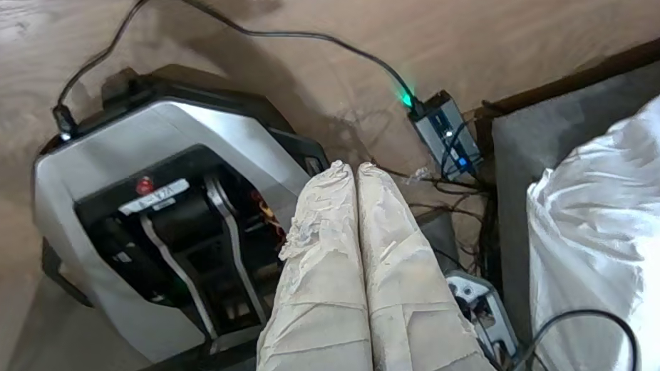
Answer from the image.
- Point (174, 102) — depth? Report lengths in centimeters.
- 70.9 cm
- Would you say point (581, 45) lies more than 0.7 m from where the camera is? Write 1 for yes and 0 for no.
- 1
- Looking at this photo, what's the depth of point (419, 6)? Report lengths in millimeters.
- 952 mm
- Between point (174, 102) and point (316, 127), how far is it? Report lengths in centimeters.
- 41.1 cm
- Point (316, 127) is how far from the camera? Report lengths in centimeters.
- 106.3 cm
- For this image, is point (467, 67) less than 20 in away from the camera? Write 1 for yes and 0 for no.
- 0
